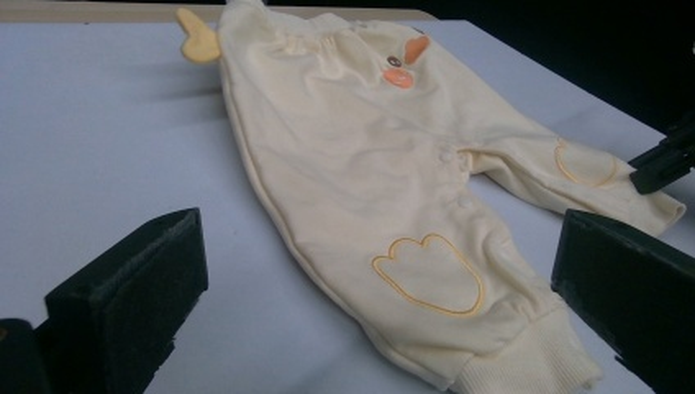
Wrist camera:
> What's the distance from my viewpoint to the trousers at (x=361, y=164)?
Depth: 256 mm.
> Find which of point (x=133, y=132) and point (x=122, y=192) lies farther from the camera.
I think point (x=133, y=132).
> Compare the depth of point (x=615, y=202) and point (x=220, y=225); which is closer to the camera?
It looks like point (x=220, y=225) is nearer.
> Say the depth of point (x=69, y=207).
181 mm, roughly.
